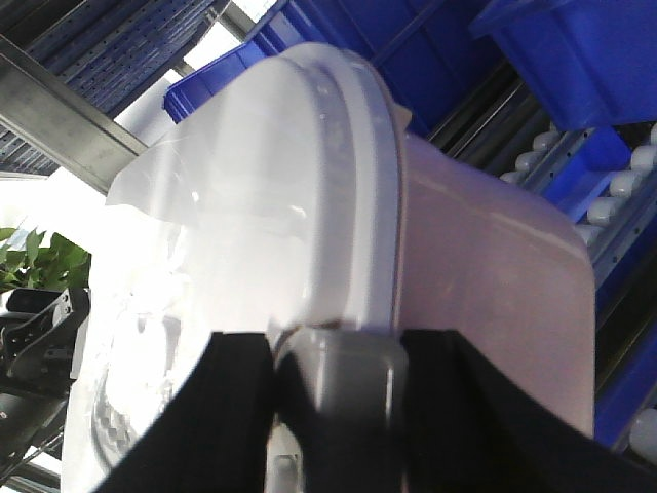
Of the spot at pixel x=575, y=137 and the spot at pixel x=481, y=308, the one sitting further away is the spot at pixel x=575, y=137.
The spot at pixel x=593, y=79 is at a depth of 0.516 m.
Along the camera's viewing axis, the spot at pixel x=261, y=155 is 0.147 m out.
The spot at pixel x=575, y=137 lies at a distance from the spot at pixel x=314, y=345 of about 0.627 m.
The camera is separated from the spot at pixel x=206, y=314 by 0.159 m.
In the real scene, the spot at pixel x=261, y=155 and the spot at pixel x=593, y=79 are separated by 0.483 m, point to point.
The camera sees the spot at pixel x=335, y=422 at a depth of 0.093 m.
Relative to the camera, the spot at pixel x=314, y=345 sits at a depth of 0.099 m.
